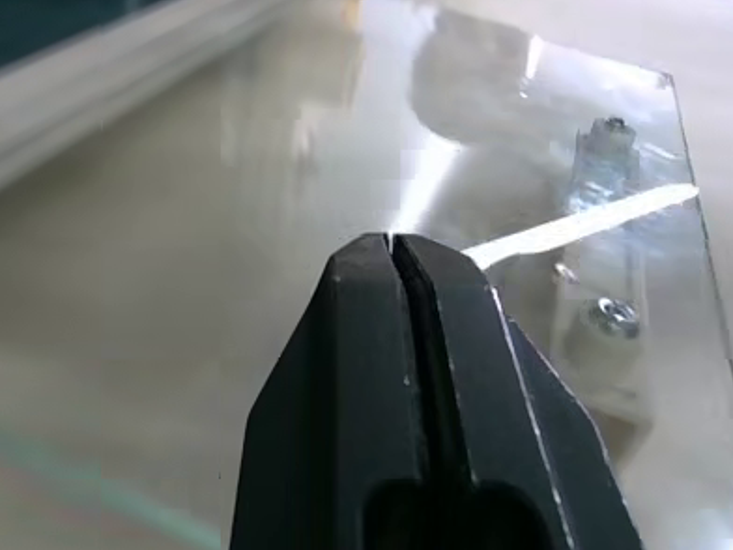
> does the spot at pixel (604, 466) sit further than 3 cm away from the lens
Yes.
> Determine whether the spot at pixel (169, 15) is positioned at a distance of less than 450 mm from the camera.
Yes.
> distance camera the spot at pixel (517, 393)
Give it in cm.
6.6 cm.
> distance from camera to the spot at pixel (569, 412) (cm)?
6.8 cm.
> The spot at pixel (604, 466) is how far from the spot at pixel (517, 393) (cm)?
0.9 cm.
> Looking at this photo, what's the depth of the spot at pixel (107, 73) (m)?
0.195 m.
